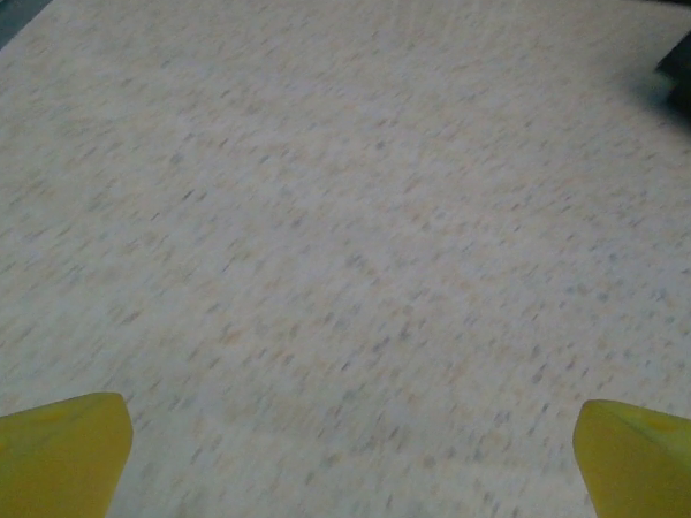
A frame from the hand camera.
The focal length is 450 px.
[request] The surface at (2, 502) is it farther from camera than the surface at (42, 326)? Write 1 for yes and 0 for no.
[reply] 0
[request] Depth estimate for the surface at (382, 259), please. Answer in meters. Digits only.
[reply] 0.196
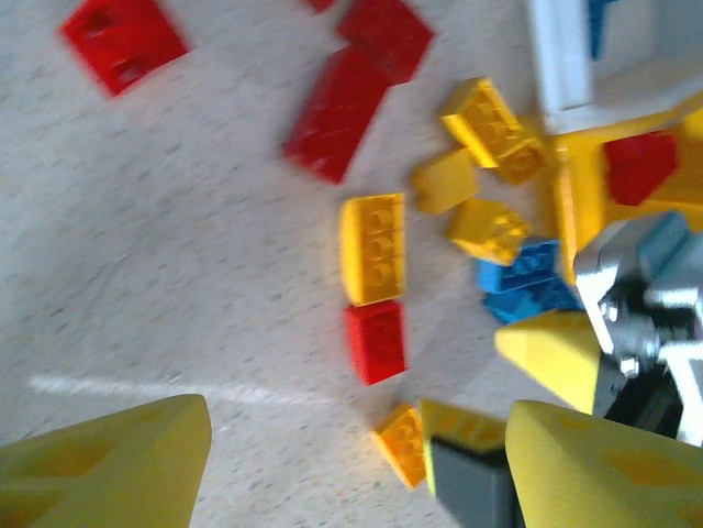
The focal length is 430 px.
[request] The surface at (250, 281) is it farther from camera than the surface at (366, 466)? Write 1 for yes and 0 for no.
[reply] 0
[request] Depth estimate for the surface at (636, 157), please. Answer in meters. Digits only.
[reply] 0.351
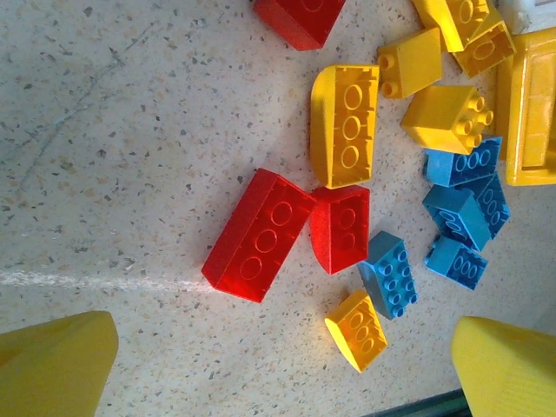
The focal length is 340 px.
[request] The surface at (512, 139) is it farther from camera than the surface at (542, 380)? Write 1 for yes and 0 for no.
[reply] 1
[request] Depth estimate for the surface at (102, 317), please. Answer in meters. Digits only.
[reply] 0.087
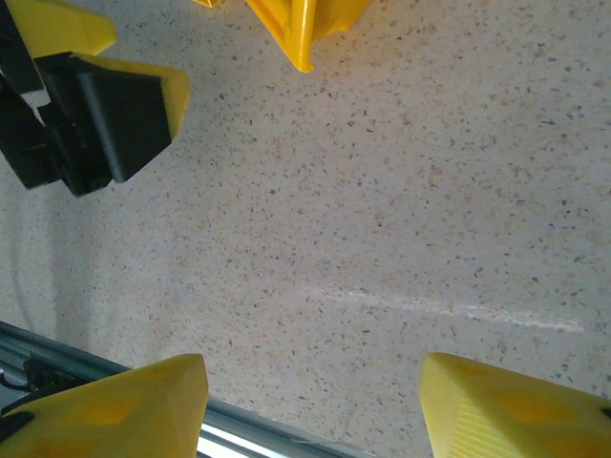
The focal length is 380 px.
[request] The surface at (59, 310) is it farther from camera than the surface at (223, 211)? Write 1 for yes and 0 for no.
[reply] 1
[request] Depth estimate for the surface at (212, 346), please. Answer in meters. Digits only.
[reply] 0.323
